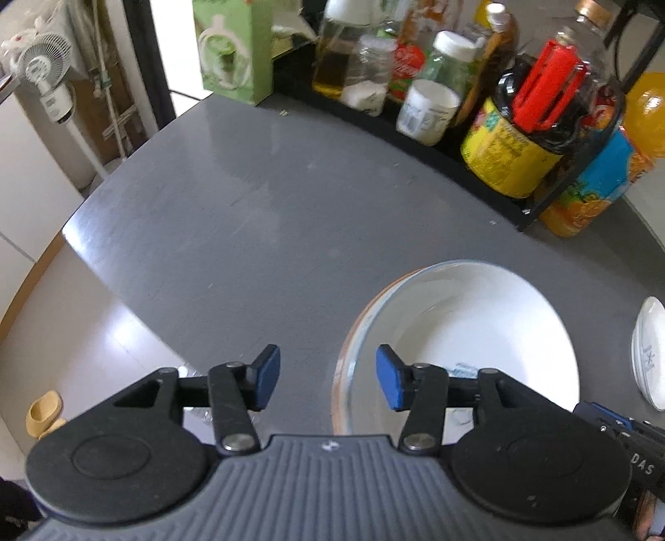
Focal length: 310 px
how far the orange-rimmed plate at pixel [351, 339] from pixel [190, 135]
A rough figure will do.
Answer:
28 cm
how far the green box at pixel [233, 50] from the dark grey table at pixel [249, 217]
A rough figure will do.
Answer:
20 cm
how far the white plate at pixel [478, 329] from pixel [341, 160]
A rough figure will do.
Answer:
21 cm
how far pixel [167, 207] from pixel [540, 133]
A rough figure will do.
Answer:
36 cm
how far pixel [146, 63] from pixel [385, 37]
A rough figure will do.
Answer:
93 cm
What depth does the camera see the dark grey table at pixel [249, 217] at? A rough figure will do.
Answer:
26 cm
